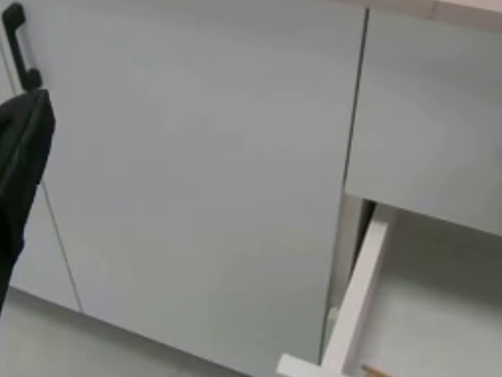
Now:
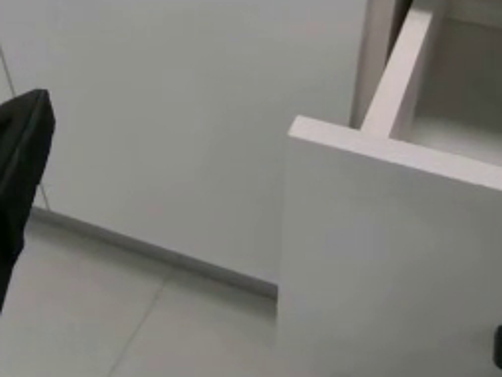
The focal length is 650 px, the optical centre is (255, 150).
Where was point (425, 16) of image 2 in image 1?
[383, 232]
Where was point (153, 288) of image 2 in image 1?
[168, 374]
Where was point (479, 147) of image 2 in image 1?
[428, 304]
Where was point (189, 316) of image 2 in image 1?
out of view
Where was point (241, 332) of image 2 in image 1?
out of view
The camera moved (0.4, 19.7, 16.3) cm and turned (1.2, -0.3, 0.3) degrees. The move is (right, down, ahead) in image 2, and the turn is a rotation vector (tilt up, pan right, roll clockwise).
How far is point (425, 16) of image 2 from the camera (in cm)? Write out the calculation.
Same point in image 1: (383, 232)
Lens distortion: small
Without the rotation = (383, 232) rotated by (-1.2, 0.3, -0.3) degrees = (387, 245)
Disparity in y = 245 - 16 = 229 px
Pixels from centre = 245 - 150 = 95 px
Depth = (focal length · move down - pixels from centre · move ahead) / disparity = (650 · 19.7 - 95 · 16.3) / 229 = (12805 - 1548.5) / 229 = 11256.5 / 229 = 49.2 cm
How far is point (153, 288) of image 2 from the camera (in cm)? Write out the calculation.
Same point in image 1: (168, 374)
Lens distortion: small
Without the rotation = (168, 374) rotated by (-1.2, 0.3, -0.3) degrees = (172, 390)
Disparity in y = 390 - 288 = 102 px
Pixels from centre = 390 - 150 = 240 px
Depth = (focal length · move down - pixels from centre · move ahead) / disparity = (650 · 19.7 - 240 · 16.3) / 102 = (12805 - 3912) / 102 = 8893 / 102 = 87.2 cm
